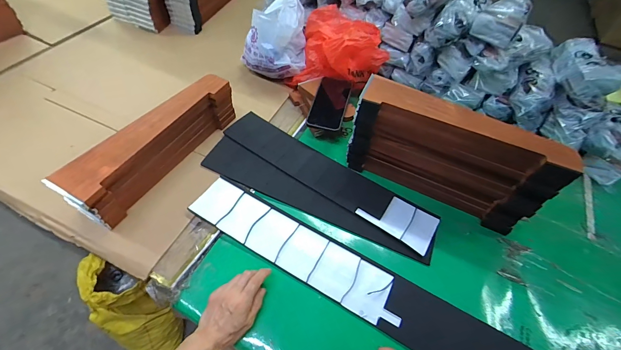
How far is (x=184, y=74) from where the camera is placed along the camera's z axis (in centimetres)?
78.9

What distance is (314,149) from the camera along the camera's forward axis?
67.9 centimetres

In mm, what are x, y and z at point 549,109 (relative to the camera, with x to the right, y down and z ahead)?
(545, -150, 672)

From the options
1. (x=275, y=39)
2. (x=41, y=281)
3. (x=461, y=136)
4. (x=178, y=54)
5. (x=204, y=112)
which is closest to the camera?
(x=461, y=136)

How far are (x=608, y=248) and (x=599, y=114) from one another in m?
0.282

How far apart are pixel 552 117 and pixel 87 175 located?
0.938m

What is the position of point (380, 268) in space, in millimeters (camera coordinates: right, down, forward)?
(124, 166, 524)

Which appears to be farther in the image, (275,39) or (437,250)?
(275,39)

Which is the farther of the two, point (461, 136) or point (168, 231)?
point (168, 231)

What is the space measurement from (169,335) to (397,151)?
881 millimetres

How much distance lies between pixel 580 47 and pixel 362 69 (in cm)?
46.8

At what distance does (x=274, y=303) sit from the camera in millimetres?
471

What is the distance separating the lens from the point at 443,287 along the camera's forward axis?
51.7cm

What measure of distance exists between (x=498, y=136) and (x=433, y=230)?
0.208 metres

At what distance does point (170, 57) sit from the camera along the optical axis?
2.710 feet

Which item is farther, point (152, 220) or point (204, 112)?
point (204, 112)

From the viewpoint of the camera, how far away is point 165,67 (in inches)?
31.38

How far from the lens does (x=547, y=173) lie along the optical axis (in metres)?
0.461

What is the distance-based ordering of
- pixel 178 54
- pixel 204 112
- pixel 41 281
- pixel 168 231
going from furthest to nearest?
pixel 41 281 → pixel 178 54 → pixel 204 112 → pixel 168 231

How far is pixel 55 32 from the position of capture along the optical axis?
2.816 feet

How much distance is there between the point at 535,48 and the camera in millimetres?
651

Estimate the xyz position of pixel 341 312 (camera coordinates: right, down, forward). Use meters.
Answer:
(0.050, 0.222, 0.474)

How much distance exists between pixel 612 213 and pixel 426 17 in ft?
1.966
